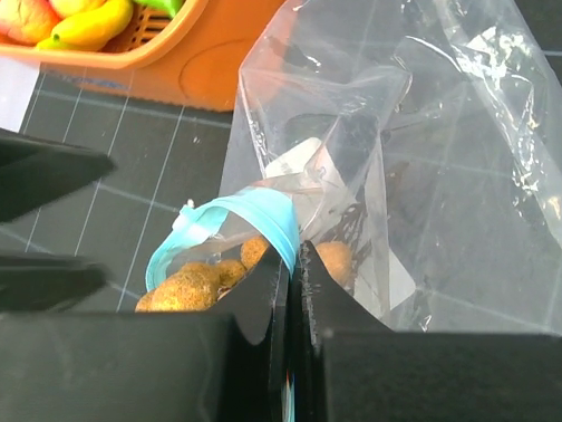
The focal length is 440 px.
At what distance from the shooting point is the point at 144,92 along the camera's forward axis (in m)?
0.468

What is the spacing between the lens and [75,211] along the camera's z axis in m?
0.593

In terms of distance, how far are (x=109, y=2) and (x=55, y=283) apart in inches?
18.60

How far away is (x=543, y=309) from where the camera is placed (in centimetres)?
31.5

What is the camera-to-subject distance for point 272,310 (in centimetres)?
8.5

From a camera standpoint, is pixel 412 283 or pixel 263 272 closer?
pixel 263 272

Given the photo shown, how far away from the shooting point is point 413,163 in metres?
0.385

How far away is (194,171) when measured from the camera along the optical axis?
503 millimetres

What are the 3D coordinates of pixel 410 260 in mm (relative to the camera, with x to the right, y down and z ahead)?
(109, 41, 362)

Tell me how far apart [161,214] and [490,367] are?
510 mm

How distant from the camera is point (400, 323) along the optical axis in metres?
0.354

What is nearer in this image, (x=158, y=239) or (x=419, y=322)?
(x=419, y=322)

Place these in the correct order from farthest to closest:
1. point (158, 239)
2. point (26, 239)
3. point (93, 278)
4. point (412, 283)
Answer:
point (26, 239) → point (158, 239) → point (412, 283) → point (93, 278)

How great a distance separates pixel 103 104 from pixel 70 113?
68 mm

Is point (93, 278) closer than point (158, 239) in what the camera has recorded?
Yes

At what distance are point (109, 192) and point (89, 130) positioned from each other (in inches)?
4.27

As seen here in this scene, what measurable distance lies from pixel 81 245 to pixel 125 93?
20.5cm

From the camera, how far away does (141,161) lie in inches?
21.62

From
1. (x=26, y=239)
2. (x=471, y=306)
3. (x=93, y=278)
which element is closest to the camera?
(x=93, y=278)

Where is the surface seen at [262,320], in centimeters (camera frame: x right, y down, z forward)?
(-0.3, 2.0, 8.0)

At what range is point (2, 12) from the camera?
1.645 feet

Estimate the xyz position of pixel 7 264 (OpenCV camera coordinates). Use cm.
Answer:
(-9.7, 1.9, 15.8)
